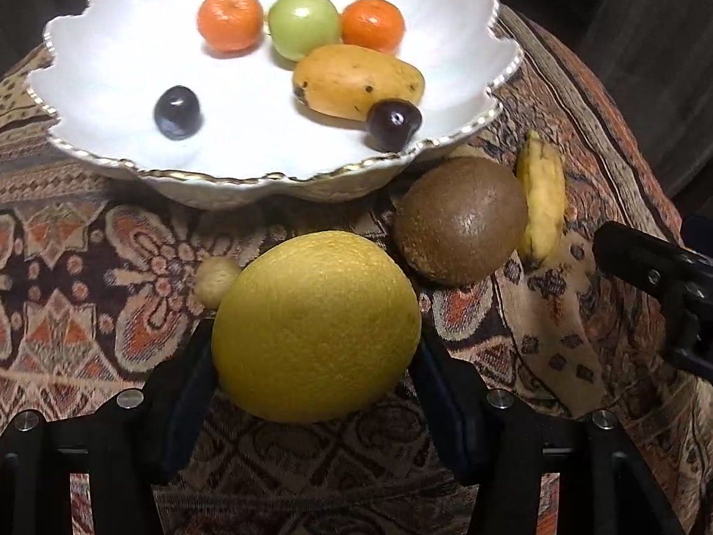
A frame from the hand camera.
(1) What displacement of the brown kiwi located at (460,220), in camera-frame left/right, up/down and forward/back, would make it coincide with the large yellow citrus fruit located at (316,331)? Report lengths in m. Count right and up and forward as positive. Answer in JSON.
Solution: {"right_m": -0.058, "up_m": -0.028, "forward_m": -0.055}
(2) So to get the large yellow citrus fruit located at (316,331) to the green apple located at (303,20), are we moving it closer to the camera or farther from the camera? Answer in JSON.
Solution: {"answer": "farther"}
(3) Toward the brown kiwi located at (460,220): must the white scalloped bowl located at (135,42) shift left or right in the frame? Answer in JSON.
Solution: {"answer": "right"}
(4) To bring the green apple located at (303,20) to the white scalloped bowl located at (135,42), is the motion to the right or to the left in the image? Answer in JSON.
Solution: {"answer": "left"}
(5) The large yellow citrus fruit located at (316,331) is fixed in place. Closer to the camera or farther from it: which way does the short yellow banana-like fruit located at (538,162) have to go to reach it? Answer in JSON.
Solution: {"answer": "closer"}
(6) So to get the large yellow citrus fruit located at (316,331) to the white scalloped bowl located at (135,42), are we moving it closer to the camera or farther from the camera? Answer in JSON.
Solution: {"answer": "farther"}
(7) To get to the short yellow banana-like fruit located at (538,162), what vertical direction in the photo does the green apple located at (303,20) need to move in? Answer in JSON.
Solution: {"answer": "down"}
